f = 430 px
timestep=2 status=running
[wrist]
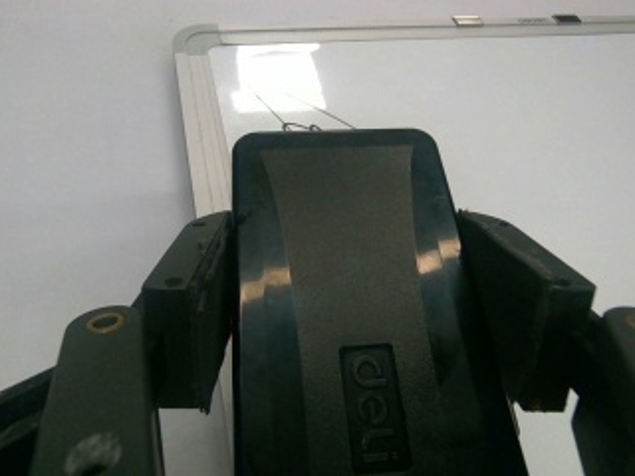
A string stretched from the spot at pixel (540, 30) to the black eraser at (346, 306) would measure 27.5 centimeters.
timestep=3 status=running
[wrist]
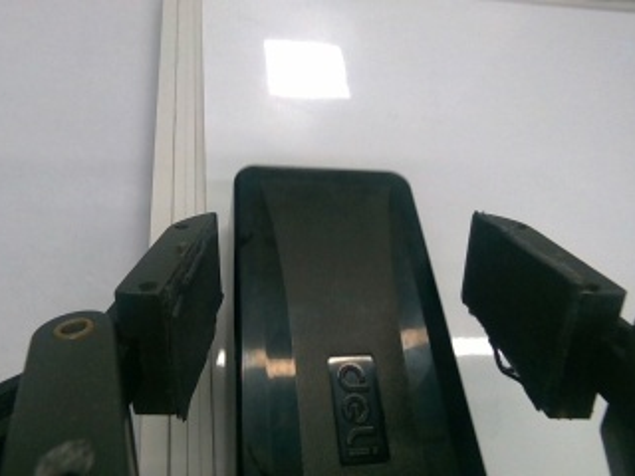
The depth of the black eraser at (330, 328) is 8.7 centimeters.
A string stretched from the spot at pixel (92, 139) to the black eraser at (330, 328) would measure 12.4 centimeters.
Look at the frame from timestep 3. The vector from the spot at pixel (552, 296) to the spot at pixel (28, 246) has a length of 14.2 centimeters.
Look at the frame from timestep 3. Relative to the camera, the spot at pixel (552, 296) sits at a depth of 7.2 centimeters.
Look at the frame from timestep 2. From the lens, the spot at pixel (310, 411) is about 7.3 centimeters away.
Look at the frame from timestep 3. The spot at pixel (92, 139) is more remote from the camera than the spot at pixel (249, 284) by 6.9 centimeters.
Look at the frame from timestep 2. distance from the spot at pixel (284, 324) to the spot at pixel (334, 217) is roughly 2.6 centimeters
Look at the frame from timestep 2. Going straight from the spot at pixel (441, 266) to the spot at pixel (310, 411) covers 3.9 centimeters.
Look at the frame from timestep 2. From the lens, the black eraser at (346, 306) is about 8.3 centimeters away.
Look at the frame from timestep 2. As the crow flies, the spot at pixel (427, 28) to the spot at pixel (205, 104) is 14.5 centimeters.
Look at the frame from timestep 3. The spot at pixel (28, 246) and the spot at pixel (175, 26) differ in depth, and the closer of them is the spot at pixel (28, 246).
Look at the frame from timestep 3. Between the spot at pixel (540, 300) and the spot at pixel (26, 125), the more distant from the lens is the spot at pixel (26, 125).
